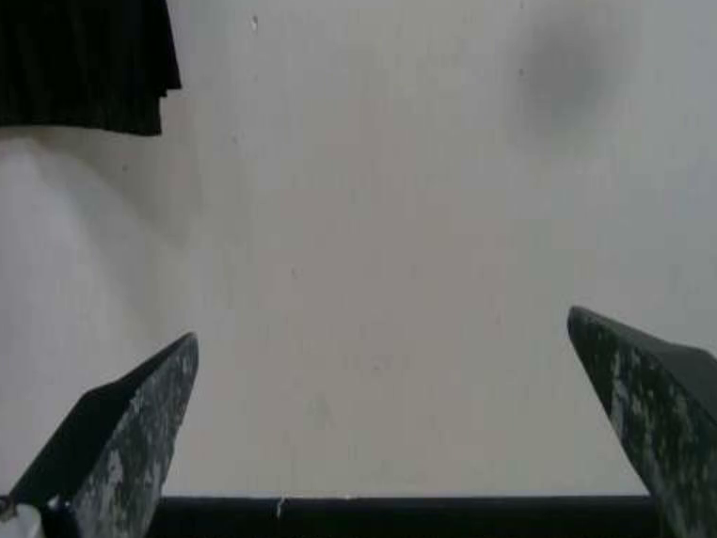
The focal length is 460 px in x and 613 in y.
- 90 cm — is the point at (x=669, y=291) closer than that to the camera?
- Yes.
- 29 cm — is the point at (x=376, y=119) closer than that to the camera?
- No.
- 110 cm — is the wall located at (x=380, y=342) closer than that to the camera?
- Yes.
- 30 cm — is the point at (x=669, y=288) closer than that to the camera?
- No.
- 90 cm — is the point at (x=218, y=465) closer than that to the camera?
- Yes.
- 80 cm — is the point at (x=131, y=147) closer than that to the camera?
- Yes.
